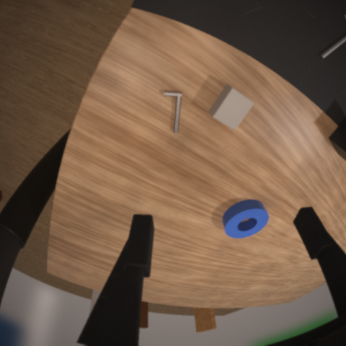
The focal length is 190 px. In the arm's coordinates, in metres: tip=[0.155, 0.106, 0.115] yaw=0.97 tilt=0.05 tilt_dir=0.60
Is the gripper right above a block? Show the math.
Block: pixel (231, 107)
Going straight down, the gripper lands at: (201, 132)
Offset right in the image: about 0.023 m
Offset up in the image: about 0.034 m
Image right, in the arm's axes = (cos(yaw), sin(yaw)) = (cos(0.97), sin(0.97)) = (0.565, 0.825)
Image up, in the arm's axes = (-sin(yaw), cos(yaw)) = (-0.825, 0.565)
Move = offset right * image right + offset up * image up = 0.023 * (0.565, 0.825) + 0.034 * (-0.825, 0.565) = (-0.015, 0.038) m
Target = tip + move = (0.155, 0.106) + (-0.015, 0.038) = (0.140, 0.144) m
Length of the move = sqrt((-0.015)^2 + 0.038^2) = 0.041 m
Lined up (within 0.02 m)? 0.041 >= 0.02, so no
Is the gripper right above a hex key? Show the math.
Hex key: pixel (177, 107)
Going straight down, the gripper lands at: (201, 132)
Offset right in the image: about -0.025 m
Offset up in the image: about 0.029 m
Image right, in the arm's axes = (cos(yaw), sin(yaw)) = (cos(0.97), sin(0.97)) = (0.565, 0.825)
Image up, in the arm's axes = (-sin(yaw), cos(yaw)) = (-0.825, 0.565)
Move = offset right * image right + offset up * image up = -0.025 * (0.565, 0.825) + 0.029 * (-0.825, 0.565) = (-0.038, -0.004) m
Target = tip + move = (0.155, 0.106) + (-0.038, -0.004) = (0.117, 0.102) m
Length of the move = sqrt((-0.038)^2 + (-0.004)^2) = 0.038 m
Lined up (within 0.02 m)? 0.038 >= 0.02, so no
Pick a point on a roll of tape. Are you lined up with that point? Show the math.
Roll of tape: pixel (242, 213)
Going straight down, the gripper lands at: (201, 132)
Offset right in the image: about 0.063 m
Offset up in the image: about -0.111 m
Image right, in the arm's axes = (cos(yaw), sin(yaw)) = (cos(0.97), sin(0.97)) = (0.565, 0.825)
Image up, in the arm's axes = (-sin(yaw), cos(yaw)) = (-0.825, 0.565)
Move = offset right * image right + offset up * image up = 0.063 * (0.565, 0.825) + (-0.111) * (-0.825, 0.565) = (0.127, -0.011) m
Target = tip + move = (0.155, 0.106) + (0.127, -0.011) = (0.282, 0.095) m
Length of the move = sqrt(0.127^2 + (-0.011)^2) = 0.127 m
Lined up (within 0.02 m)? 0.127 >= 0.02, so no
